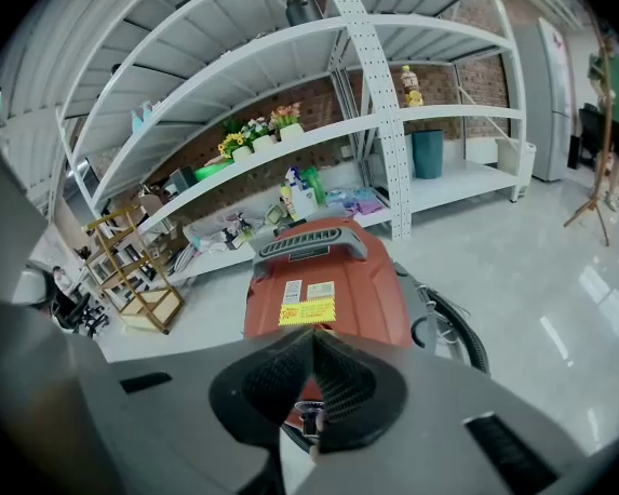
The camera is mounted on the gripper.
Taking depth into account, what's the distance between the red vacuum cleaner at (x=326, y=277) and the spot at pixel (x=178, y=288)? 163.0 cm
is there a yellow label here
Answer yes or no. Yes
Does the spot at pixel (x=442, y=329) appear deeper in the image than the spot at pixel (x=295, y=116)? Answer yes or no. No
